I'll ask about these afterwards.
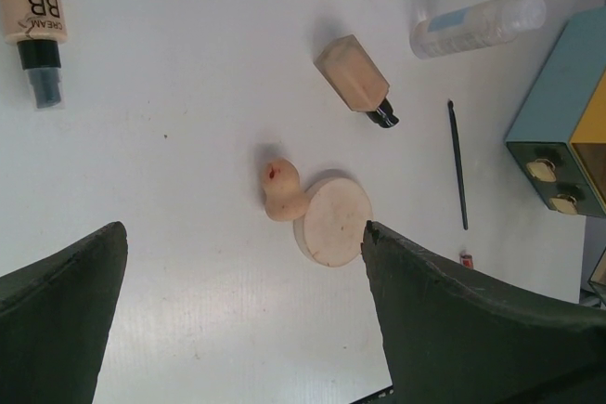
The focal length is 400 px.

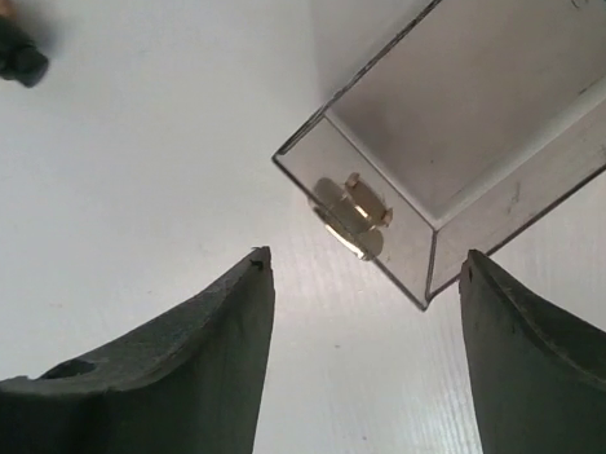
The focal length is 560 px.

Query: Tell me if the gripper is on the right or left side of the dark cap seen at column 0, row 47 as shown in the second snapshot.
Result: Right.
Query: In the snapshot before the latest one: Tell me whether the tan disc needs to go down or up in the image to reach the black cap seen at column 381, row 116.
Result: Up.
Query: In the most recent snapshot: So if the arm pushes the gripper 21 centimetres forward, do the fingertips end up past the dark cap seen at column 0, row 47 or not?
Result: Yep.
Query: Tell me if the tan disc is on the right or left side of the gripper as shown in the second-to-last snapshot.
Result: Right.
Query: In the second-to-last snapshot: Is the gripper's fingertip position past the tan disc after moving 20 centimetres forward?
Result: Yep.
